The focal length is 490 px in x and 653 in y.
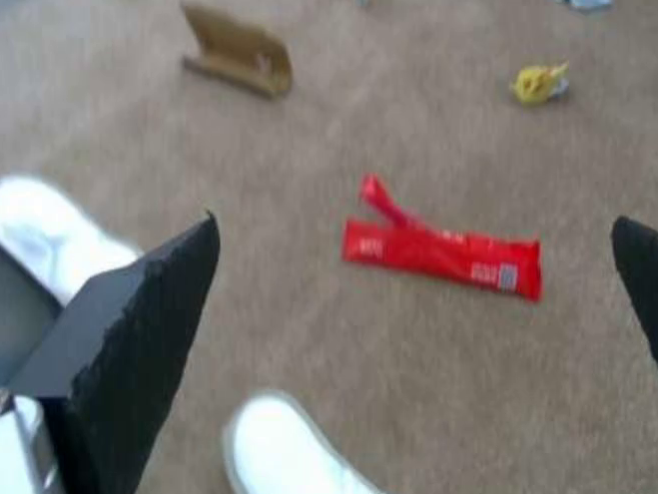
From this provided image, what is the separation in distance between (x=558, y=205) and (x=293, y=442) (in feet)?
1.349

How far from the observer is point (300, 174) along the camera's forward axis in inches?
26.86

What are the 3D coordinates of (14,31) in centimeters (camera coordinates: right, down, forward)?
(-58.7, -30.5, 95.4)

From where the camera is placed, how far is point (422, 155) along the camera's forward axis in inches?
26.83

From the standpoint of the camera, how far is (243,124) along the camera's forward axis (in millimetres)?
750

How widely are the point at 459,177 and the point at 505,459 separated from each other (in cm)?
30.5

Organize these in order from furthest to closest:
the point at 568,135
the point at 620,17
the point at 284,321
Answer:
the point at 620,17 → the point at 568,135 → the point at 284,321

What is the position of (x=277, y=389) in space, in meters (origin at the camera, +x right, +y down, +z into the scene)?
(-0.053, 0.111, 0.507)

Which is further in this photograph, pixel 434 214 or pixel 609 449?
pixel 434 214

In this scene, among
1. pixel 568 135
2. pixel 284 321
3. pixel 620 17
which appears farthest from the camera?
pixel 620 17

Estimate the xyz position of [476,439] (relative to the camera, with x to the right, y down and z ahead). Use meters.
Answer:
(0.144, 0.141, 0.457)

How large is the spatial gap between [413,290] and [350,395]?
0.124 meters

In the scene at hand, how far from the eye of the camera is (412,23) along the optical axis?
0.877 m

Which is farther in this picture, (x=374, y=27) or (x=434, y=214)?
(x=374, y=27)

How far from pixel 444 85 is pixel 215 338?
0.468 meters

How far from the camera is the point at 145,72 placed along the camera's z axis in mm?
847

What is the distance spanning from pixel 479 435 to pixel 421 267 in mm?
162

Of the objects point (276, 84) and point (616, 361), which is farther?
point (276, 84)

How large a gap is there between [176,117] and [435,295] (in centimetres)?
46.8

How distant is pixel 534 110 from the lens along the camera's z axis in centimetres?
71.6

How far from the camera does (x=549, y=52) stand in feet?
2.609

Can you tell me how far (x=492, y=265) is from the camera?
53.6 cm

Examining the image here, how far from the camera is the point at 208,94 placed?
0.802 metres
